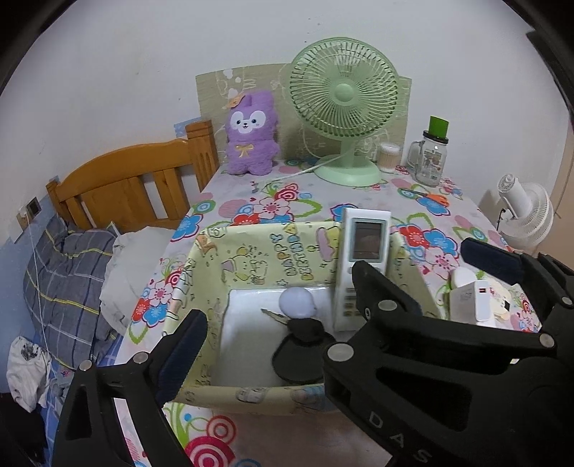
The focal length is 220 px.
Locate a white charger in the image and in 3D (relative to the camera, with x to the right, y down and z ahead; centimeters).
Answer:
(474,302), at (20.3, 5.6, 17.4)

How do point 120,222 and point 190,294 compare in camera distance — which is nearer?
point 190,294

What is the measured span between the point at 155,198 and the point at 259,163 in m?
0.444

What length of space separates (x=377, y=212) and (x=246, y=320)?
6.94 inches

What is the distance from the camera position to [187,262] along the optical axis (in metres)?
0.173

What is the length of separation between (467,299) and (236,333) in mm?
266

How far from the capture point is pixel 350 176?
1.524 ft

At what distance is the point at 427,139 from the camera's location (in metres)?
0.420

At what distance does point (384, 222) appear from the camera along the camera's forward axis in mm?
187

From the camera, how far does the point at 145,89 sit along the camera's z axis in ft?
1.372

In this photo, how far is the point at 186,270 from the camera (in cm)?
16.7

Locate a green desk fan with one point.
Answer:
[344,119]

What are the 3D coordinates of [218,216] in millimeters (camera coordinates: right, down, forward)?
(-133, -65, 399)

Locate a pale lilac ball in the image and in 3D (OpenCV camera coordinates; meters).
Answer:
(298, 304), at (0.010, 0.058, 0.237)

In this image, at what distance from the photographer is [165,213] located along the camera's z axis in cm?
71.5

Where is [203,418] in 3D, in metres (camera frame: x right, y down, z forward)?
(-0.083, 0.162, 0.156)

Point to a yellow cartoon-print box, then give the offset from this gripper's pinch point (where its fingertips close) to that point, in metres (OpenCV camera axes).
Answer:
[251,259], offset (-0.038, -0.026, 0.095)

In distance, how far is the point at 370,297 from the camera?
83 mm

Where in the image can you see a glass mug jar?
(432, 158)

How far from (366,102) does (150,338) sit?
19.38 inches

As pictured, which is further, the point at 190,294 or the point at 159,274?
the point at 159,274

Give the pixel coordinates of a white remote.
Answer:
(348, 276)

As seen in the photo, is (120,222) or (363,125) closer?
(363,125)
